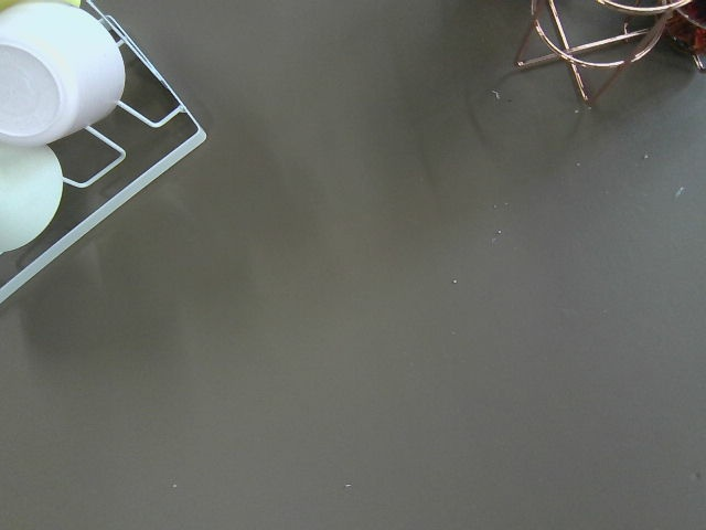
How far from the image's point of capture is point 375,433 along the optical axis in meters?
0.365

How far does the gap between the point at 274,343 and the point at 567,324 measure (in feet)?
0.695

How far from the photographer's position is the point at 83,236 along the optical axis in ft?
1.318

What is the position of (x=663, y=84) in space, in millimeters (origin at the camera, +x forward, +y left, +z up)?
(384, -234, 138)

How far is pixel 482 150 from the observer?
0.387 m

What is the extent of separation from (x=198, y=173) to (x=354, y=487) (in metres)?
0.262

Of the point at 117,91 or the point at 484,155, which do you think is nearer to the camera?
the point at 117,91

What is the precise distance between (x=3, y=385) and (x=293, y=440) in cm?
22.9

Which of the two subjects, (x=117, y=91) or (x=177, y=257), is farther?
(x=177, y=257)

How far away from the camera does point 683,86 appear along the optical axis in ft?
1.255

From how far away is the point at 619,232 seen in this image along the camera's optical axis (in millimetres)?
370

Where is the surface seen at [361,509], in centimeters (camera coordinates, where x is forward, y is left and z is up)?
(35.9, -0.6, -17.0)

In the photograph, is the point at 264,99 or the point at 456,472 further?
the point at 264,99

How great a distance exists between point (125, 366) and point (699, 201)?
1.447 ft

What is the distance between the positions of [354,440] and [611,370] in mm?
187

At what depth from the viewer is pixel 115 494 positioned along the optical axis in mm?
374

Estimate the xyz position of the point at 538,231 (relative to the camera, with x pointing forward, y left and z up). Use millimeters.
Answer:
(374, -136, 26)

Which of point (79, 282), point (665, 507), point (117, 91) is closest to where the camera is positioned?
point (117, 91)

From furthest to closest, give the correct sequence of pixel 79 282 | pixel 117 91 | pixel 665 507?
pixel 79 282 → pixel 665 507 → pixel 117 91

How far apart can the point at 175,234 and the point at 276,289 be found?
0.297 ft

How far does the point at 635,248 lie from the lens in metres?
0.368

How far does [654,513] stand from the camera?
1.128ft

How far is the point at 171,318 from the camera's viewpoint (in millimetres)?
388
